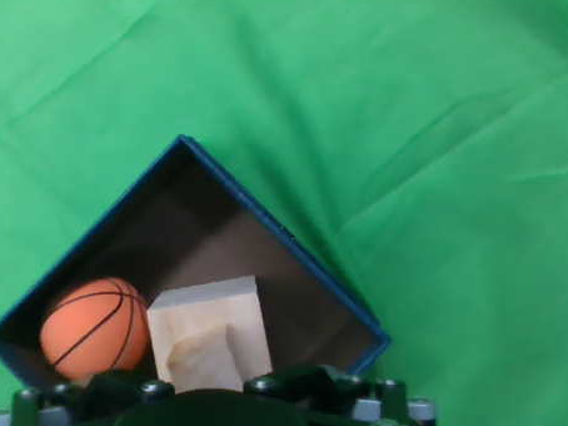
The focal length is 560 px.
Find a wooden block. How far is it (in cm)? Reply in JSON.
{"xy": [205, 317], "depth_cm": 28.7}
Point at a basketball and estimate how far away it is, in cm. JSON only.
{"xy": [94, 332], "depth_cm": 29.1}
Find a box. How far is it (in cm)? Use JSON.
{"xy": [185, 233], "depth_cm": 34.8}
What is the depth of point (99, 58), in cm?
35.0
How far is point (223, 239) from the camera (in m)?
0.348
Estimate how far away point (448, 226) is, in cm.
34.7
